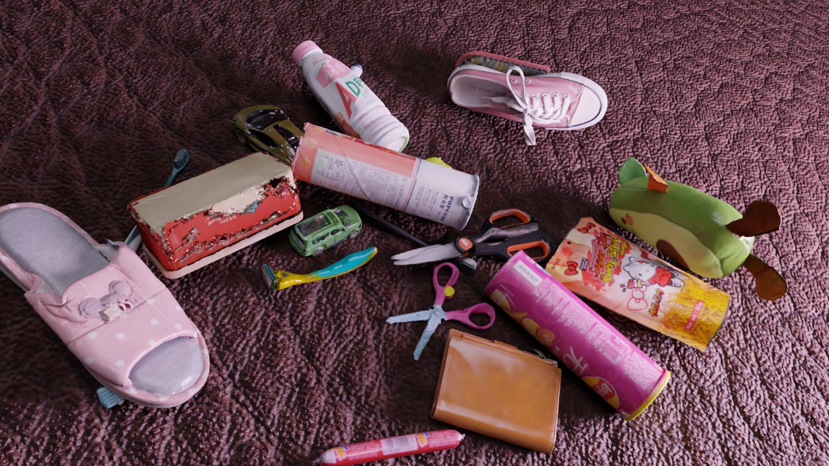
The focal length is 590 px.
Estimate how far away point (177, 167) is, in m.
0.675
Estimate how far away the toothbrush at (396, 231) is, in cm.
74.0
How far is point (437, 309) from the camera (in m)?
0.677
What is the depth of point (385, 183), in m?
0.673
